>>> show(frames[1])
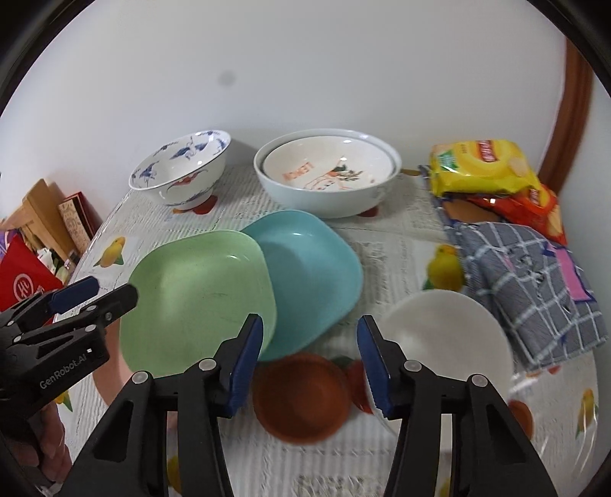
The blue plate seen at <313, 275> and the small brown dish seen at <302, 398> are 12.0 centimeters apart.
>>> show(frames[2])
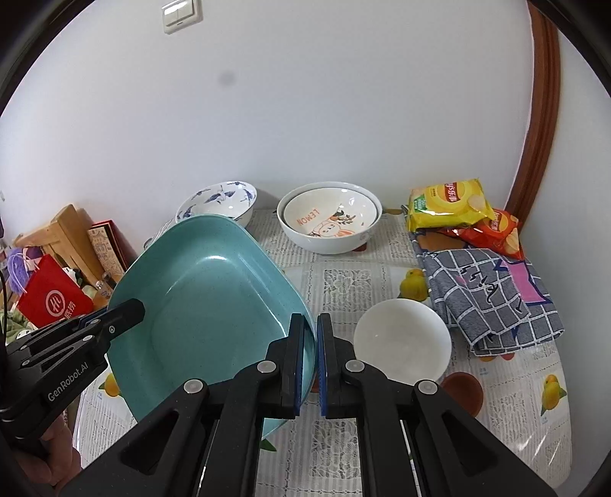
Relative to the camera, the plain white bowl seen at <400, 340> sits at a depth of 28.4 centimeters.
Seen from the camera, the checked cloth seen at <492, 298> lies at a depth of 30.0 centimeters.
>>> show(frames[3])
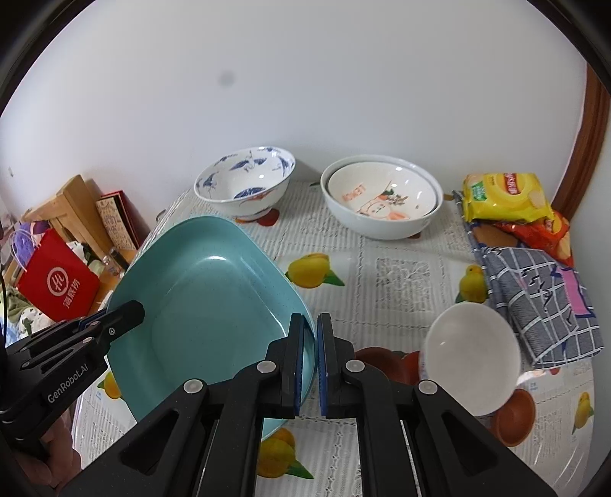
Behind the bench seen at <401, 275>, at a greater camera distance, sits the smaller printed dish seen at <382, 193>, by 10.1 centimeters.
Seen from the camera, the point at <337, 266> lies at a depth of 32.2 centimeters.
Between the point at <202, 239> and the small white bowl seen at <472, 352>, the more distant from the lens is the small white bowl seen at <472, 352>.
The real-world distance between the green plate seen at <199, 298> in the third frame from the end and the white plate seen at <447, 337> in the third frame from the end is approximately 22.4 centimeters.
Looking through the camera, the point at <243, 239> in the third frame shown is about 14.2 centimeters away.
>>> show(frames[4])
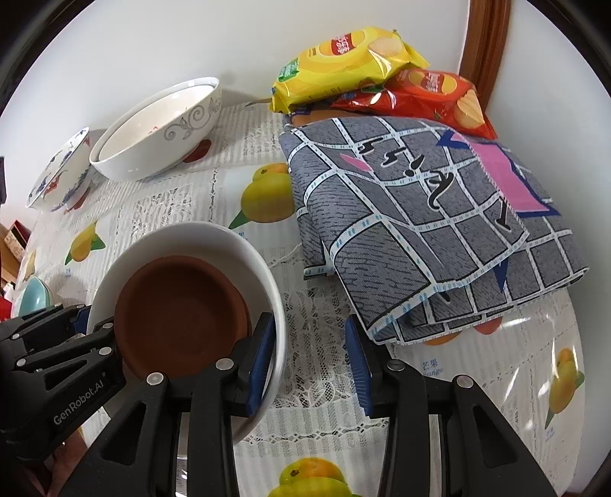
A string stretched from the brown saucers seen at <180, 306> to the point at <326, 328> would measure 8.9 centimeters.
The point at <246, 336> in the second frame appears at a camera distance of 13.4 centimeters.
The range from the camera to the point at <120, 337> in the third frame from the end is 12.4 centimeters.
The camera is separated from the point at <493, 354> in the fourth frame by 12.4 centimeters.
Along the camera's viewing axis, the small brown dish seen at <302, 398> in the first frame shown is 15.7 centimeters out.
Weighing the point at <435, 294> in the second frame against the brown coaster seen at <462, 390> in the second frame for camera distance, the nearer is the brown coaster seen at <462, 390> in the second frame.
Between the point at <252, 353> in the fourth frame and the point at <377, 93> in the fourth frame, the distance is 28.3 centimeters.
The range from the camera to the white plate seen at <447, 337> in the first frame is 16.9 centimeters.
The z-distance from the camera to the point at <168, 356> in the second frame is 13.2 centimeters.
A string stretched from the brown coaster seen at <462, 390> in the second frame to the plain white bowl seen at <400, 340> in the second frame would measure 11.6 centimeters.
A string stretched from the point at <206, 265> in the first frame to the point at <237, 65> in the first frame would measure 33.1 centimeters.
